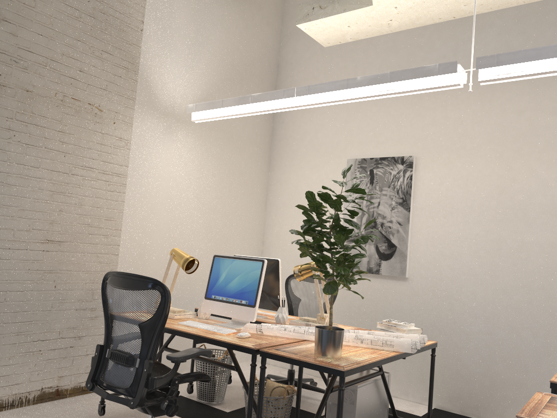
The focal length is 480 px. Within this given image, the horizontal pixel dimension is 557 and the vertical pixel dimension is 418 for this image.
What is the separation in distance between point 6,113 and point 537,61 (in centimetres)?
343

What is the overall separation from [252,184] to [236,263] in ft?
7.64

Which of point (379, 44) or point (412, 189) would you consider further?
point (379, 44)

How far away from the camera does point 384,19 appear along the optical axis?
365 cm

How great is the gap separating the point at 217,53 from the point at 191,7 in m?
0.52

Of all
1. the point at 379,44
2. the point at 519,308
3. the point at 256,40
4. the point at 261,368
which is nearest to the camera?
the point at 261,368

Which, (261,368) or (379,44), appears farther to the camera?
(379,44)

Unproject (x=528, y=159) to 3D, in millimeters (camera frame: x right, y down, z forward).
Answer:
(2147, -486, 4134)

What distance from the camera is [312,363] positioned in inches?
96.1

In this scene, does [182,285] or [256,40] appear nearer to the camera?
[182,285]

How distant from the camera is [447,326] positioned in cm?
438

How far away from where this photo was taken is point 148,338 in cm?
255

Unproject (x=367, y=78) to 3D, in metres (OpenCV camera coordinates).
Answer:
(0.60, -0.93, 3.25)

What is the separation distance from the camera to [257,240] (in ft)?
18.6

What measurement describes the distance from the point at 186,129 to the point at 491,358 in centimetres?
348

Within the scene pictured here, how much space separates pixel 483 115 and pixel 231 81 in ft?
8.47

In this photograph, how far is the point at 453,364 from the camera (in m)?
4.31

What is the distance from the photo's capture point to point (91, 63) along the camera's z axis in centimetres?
390

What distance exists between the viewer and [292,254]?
5476 millimetres

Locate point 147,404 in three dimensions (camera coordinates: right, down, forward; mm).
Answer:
(-675, 971, 2489)

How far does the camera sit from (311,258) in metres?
2.55

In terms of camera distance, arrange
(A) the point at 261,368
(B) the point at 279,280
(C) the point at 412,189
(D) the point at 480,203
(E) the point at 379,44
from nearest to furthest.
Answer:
(A) the point at 261,368 → (B) the point at 279,280 → (D) the point at 480,203 → (C) the point at 412,189 → (E) the point at 379,44

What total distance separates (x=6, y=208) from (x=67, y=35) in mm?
1413
